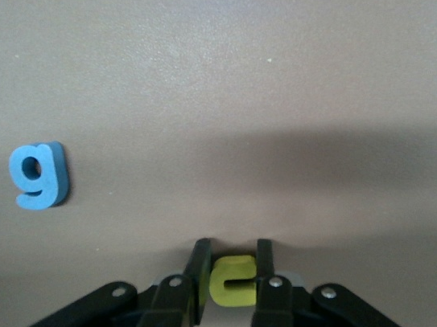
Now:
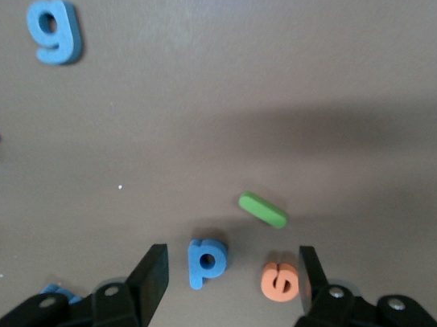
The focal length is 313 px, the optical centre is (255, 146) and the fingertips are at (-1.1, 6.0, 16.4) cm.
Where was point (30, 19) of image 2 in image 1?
[12, 166]
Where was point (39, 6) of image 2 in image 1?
[23, 152]
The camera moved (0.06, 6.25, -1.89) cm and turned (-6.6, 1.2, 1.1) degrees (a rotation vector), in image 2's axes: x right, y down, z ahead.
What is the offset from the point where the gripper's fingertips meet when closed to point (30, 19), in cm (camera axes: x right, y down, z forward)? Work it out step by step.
Same point in image 1: (12, 166)
Lens distortion: small
Without the rotation = (12, 166) rotated by (6.6, -1.2, -1.1) degrees = (2, 135)
Parallax in y = 135 - 19 = 116 px
Pixels from centre = 135 - 146 = -11 px
Depth = (focal length * move down - pixels from centre * move ahead) / parallax = (313 * 6.25 - (-11) * (-1.89)) / 116 = (1956.25 - 20.79) / 116 = 1935.46 / 116 = 16.7 cm
Right of the camera ~ -12.2 cm
Down from the camera ~ -6.9 cm
Offset = (right, down, depth) - fingertips = (-12.2, -6.9, 16.7) - (-1.1, 6.0, 16.4) = (-11.1, -12.9, 0.3) cm
Between the fingers? no
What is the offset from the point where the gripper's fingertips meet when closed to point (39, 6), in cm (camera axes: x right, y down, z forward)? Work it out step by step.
Same point in image 1: (23, 152)
Lens distortion: small
Without the rotation = (23, 152) rotated by (6.6, -1.2, -1.1) degrees = (12, 120)
Parallax in y = 120 - 6 = 114 px
Pixels from centre = 120 - 146 = -26 px
Depth = (focal length * move down - pixels from centre * move ahead) / parallax = (313 * 6.25 - (-26) * (-1.89)) / 114 = (1956.25 - 49.14) / 114 = 1907.11 / 114 = 16.7 cm
Right of the camera ~ -11.7 cm
Down from the camera ~ -7.7 cm
Offset = (right, down, depth) - fingertips = (-11.7, -7.7, 16.7) - (-1.1, 6.0, 16.4) = (-10.6, -13.7, 0.3) cm
Between the fingers? no
